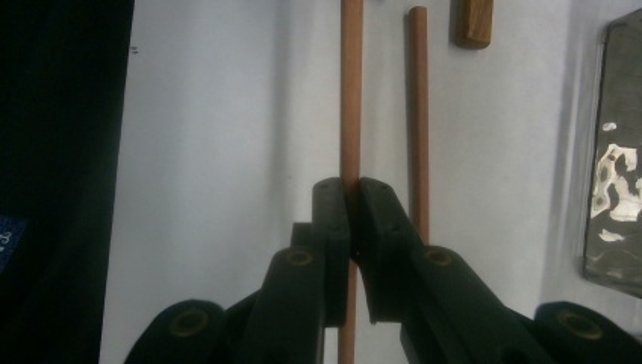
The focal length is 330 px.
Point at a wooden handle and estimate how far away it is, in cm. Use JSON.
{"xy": [476, 18], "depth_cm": 15.8}
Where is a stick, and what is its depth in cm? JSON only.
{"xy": [350, 120], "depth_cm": 9.1}
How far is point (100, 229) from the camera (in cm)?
14.3
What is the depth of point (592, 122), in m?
0.187
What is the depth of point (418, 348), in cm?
6.2
